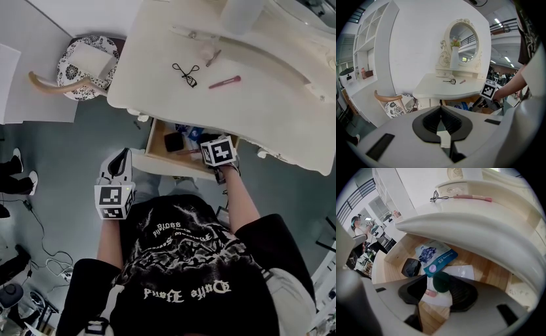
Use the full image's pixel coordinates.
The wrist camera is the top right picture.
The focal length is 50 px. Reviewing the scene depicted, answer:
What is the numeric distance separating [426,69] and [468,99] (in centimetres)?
57.2

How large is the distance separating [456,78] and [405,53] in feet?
2.26

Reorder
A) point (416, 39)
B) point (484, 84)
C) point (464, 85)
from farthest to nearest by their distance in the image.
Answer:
point (416, 39)
point (464, 85)
point (484, 84)

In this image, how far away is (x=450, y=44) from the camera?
465mm

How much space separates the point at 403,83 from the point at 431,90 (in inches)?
24.46

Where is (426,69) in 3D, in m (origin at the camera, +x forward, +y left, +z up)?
(0.599, 0.177, 0.166)

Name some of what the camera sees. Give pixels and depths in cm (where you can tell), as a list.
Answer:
- oval mirror (462, 41)
- white vase (454, 57): 47.7 cm

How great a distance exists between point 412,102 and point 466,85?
0.62 metres

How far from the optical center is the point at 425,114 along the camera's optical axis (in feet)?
0.23

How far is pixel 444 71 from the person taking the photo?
1.604 ft

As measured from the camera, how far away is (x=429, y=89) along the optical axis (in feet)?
0.89

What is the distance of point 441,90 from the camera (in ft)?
0.90

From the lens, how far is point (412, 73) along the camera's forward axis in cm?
59.4

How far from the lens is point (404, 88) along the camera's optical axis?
0.66 metres

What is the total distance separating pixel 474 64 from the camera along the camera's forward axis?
2.035ft

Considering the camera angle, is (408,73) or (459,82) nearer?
(459,82)

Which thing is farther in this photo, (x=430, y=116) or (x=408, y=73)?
(x=408, y=73)

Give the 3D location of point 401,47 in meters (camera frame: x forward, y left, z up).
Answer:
(0.448, 0.492, 0.444)
